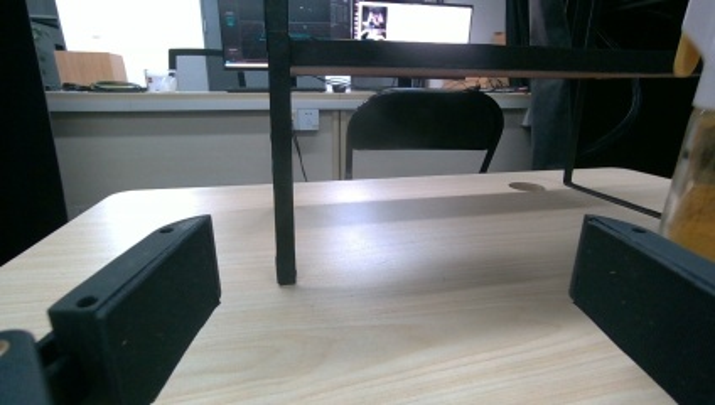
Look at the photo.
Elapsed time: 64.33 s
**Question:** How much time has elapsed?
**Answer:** The elapsed time is 64.33 seconds.

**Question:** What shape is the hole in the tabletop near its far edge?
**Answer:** Round

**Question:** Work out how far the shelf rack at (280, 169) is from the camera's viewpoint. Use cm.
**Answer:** The shelf rack at (280, 169) sits about 24.1 cm away.

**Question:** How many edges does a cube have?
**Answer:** A cube has 12 edges.

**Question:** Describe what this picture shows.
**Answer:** Two black gripper fingers reach over a light wood-grain table with a black metal-framed rack on it, a container of something yellowish-brown at the right, and a black chair and a desk with monitors behind.

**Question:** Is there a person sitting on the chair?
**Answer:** No, it's empty.

